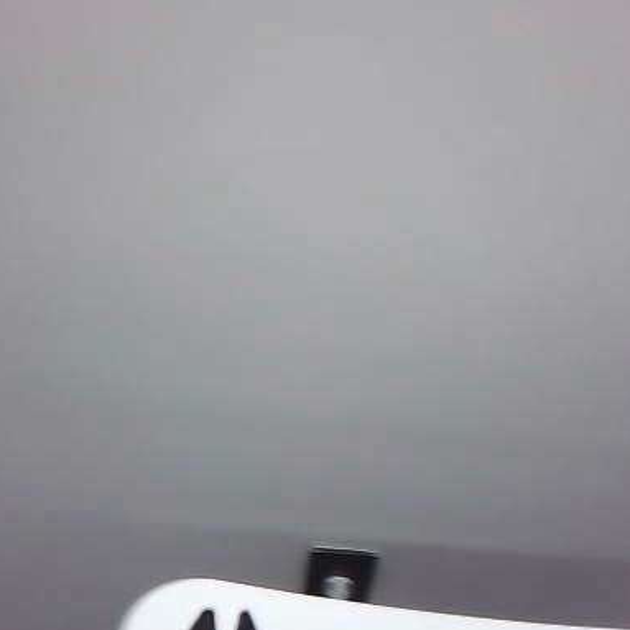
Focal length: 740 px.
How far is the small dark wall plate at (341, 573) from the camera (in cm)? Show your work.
Physical size: about 8.6 cm
Edge pixels: (308, 570), (374, 577)
Apparent size = sqrt((374 - 308)^2 + (577 - 570)^2) = 66 px
Depth = focal length * physical size / apparent size = 740 * 8.6 / 66 = 96.4 cm
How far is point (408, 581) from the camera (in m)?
0.980
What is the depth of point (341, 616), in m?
0.510
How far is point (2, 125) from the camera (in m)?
0.713
